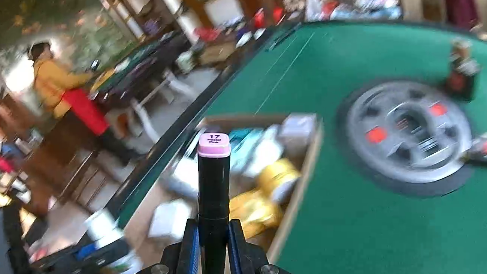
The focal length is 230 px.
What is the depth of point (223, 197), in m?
0.100
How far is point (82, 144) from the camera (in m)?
2.381
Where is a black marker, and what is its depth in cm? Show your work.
Position in the image: (214, 207)
Edges: (197, 219), (228, 219)
Size in the image = 228 - 197 = 31 px
True size ~ 1.4 cm
Depth = focal length * true size / size in the image = 230 * 1.4 / 31 = 10.4 cm
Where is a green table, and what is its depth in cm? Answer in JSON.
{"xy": [382, 244], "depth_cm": 16.5}
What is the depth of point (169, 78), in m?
1.991
